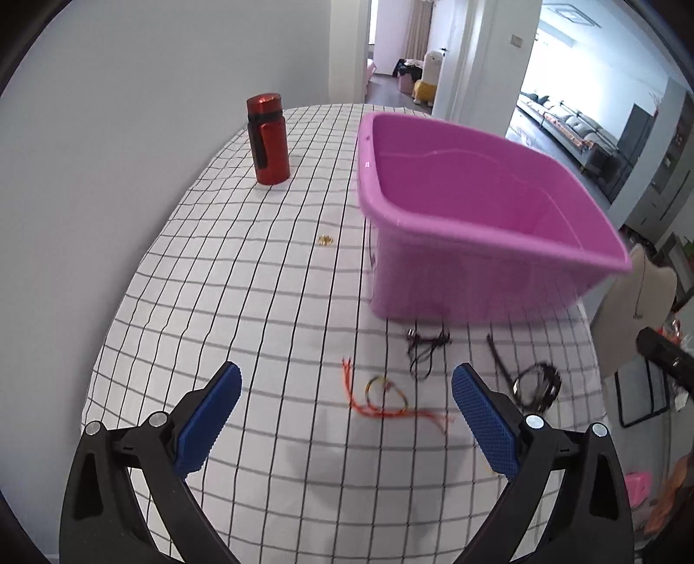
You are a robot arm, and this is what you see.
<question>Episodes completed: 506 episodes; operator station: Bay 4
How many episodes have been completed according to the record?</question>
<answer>506 episodes</answer>
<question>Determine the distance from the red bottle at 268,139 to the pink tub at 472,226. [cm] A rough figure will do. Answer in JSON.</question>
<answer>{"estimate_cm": 41}</answer>
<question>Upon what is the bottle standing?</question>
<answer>A white cloth with a dark grid pattern</answer>
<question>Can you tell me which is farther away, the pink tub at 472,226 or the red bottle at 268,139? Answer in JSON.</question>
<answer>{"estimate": "red bottle"}</answer>
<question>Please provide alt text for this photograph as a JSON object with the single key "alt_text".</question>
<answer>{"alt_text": "A two-fingered gripper above a table holding a pink tub, a red and black bottle, dark cords and a red string."}</answer>
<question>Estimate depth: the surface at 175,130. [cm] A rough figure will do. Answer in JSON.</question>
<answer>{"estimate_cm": 39}</answer>
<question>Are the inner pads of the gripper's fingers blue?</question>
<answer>Yes, they are blue.</answer>
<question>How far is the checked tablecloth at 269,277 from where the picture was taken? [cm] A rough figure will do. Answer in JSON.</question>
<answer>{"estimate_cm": 37}</answer>
